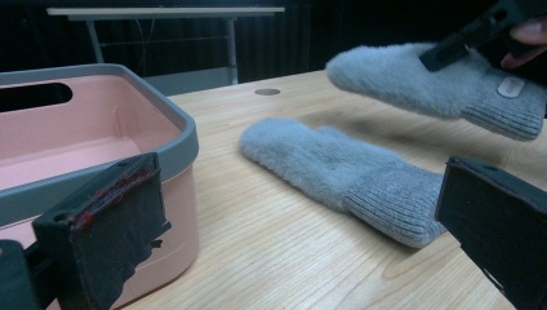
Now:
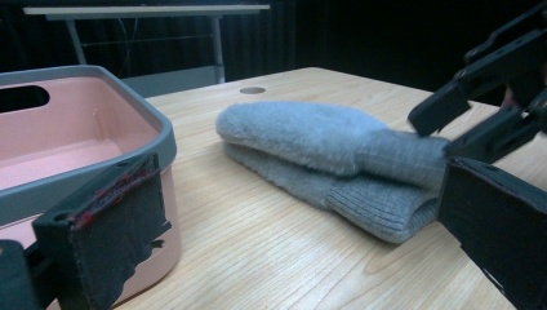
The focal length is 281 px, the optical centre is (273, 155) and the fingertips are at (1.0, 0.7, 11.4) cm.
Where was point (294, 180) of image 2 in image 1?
[311, 181]
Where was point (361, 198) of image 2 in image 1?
[380, 200]
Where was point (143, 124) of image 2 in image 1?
[165, 122]
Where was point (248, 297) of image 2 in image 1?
[265, 297]
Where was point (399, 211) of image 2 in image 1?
[419, 213]
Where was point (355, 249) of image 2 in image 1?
[373, 253]
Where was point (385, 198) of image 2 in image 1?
[404, 200]
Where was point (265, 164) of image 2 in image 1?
[282, 164]
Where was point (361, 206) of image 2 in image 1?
[380, 208]
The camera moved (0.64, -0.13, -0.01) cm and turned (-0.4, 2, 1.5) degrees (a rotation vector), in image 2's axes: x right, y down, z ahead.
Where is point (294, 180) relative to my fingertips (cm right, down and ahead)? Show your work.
Match in image 1: (311, 181)
Lens distortion: small
Corrected for the turn = (311, 181) rotated by (0.4, -2, -1.5) degrees = (302, 178)
Parallax in x = 302 - 294 = 8 px, too small to triangulate
Estimated depth ≈ 24.3 cm
Right of the camera = (x - centre x) * depth / focal length = (294 - 273) * 24.3 / 281 = 1.8 cm
Down from the camera = (y - centre y) * depth / focal length = (180 - 155) * 24.3 / 281 = 2.2 cm
Offset = (right, down, depth) - fingertips = (1.8, 2.2, 24.3) - (1.0, 0.7, 11.4) = (0.8, 1.5, 12.9) cm
Would closing now pinch that exact spot? no
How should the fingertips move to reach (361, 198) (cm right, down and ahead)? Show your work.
Match in image 1: (380, 200)
Lens distortion: small, but the parallax is too slight for a reliable depth
Estimated depth ≈ 19.7 cm
Right of the camera = (x - centre x) * depth / focal length = (361 - 273) * 19.7 / 281 = 6.2 cm
Down from the camera = (y - centre y) * depth / focal length = (198 - 155) * 19.7 / 281 = 3.0 cm
Offset = (right, down, depth) - fingertips = (6.2, 3.0, 19.7) - (1.0, 0.7, 11.4) = (5.2, 2.3, 8.3) cm
Would closing now pinch that exact spot? no
